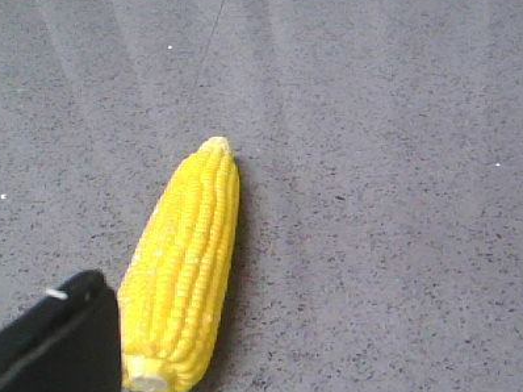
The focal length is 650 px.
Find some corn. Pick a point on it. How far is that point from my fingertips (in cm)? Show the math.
Where the fingertips would meet: at (336, 312), depth ≈ 11.7 cm
Corn: at (171, 294), depth ≈ 30.3 cm
Ahead = object depth - fingertip depth = 30.3 - 11.7 = 18.6 cm
Right of the fingertips ≈ -7.2 cm
Down from the fingertips ≈ 4.2 cm
Distance = √(ahead² + right² + down²) = √(18.6² + (-7.2)² + 4.2²) = 20.4 cm
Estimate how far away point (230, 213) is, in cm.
36.8
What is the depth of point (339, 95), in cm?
51.2
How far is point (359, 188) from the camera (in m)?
0.42
